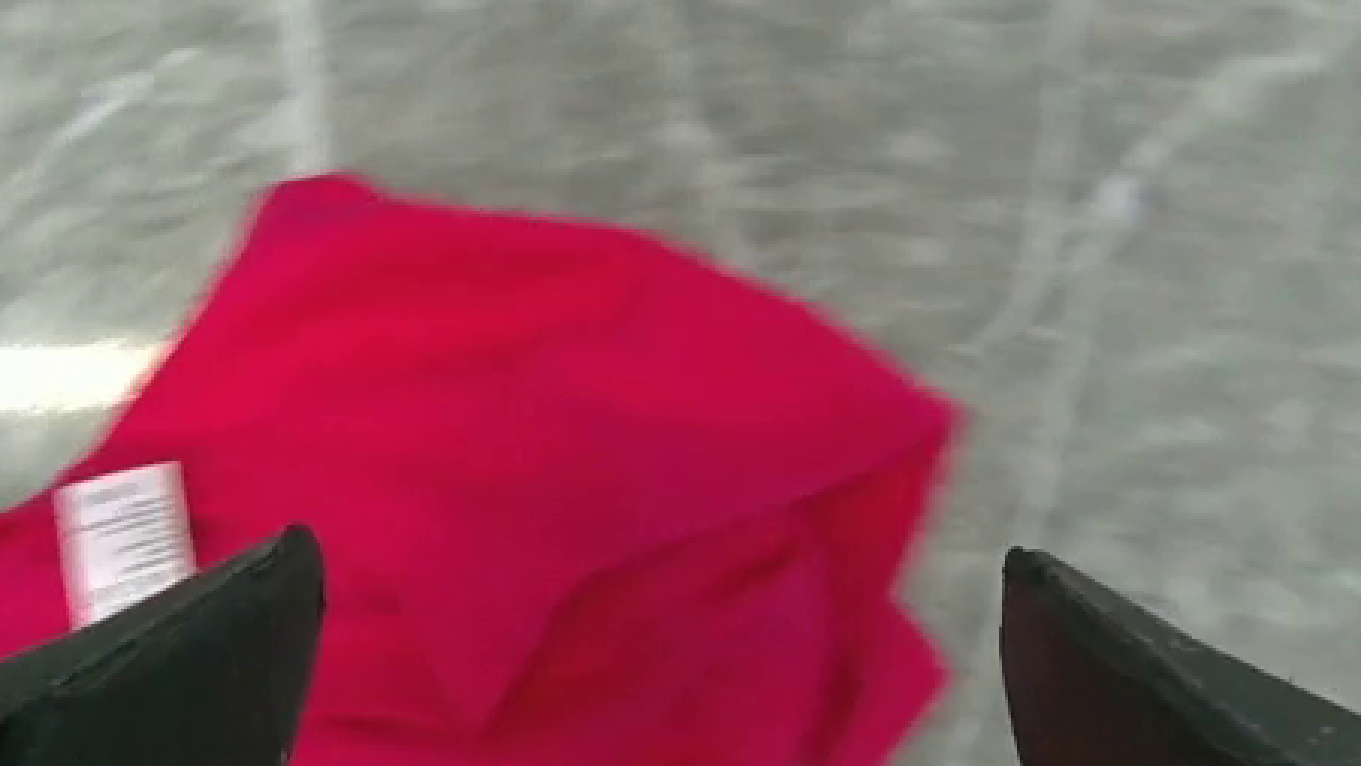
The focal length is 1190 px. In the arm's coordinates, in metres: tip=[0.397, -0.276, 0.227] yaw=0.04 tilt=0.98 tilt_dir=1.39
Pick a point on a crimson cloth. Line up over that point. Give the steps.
Crimson cloth: at (611, 496)
Where the gripper would land: (513, 542)
Gap right in the image ≈ 0.019 m
Gap up in the image ≈ 0.010 m
Image right, in the arm's axes = (cos(yaw), sin(yaw)) = (cos(0.04), sin(0.04)) = (0.999, 0.040)
Image up, in the arm's axes = (-sin(yaw), cos(yaw)) = (-0.040, 0.999)
Move = gap right × image right + gap up × image up = 0.019 × (0.999, 0.040) + 0.010 × (-0.040, 0.999) = (0.019, 0.011) m
New position = tip + move = (0.397, -0.276) + (0.019, 0.011) = (0.416, -0.265) m
Distance to move = √(0.019² + 0.011²) = 0.022 m
Lined up before moving (within 0.02 m)? 0.022 ≥ 0.02, so no
